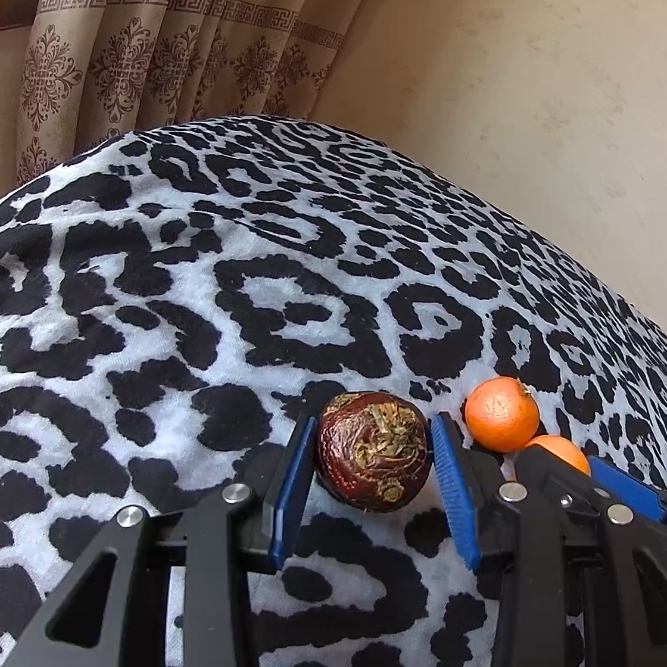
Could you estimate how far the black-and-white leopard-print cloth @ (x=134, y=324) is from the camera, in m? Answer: about 0.138 metres
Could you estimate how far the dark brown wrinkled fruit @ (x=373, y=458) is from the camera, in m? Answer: about 0.100 metres
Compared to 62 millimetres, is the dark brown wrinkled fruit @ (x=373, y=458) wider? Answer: no
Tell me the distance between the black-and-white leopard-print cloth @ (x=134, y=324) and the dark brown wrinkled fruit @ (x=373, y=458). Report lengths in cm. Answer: about 11.9 centimetres
